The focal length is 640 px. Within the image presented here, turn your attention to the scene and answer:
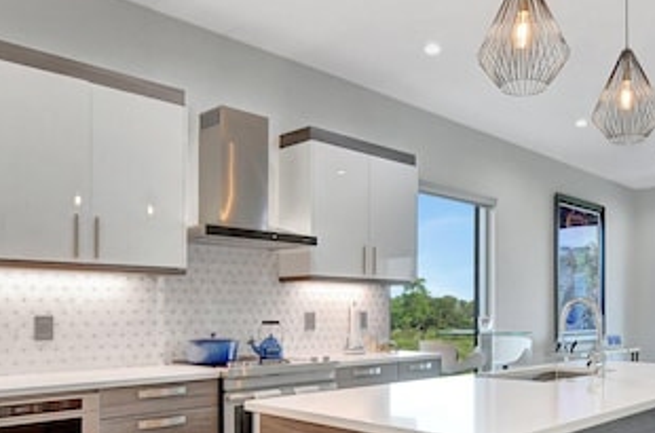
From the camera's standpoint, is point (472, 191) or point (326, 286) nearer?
point (326, 286)

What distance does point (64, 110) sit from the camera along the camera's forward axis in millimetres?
3613

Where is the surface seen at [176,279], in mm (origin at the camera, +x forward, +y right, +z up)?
(4140, -878, -406)

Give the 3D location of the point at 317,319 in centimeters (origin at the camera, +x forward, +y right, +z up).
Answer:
(476, -5, -77)

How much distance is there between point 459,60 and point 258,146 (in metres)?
1.52

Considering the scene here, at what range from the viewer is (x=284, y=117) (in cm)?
475

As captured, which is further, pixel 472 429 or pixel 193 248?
pixel 193 248

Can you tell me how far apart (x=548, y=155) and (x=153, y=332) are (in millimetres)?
4657

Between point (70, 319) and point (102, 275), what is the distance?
29 cm

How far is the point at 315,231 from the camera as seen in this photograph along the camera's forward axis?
4.44 m

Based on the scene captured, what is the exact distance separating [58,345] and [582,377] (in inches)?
108

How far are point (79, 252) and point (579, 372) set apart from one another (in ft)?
8.56

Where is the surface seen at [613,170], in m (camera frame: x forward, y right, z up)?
(7.34, 3.44, 0.59)

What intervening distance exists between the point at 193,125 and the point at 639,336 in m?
6.49

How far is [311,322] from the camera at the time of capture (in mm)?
4725

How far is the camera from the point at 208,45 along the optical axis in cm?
442

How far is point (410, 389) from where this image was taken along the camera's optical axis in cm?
249

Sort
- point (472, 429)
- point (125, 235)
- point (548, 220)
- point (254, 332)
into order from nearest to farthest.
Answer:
point (472, 429)
point (125, 235)
point (254, 332)
point (548, 220)

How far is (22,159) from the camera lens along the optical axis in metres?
3.47

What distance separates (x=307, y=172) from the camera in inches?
175

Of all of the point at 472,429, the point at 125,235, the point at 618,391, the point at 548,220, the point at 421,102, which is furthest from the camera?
the point at 548,220

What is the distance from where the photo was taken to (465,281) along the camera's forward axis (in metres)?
6.00
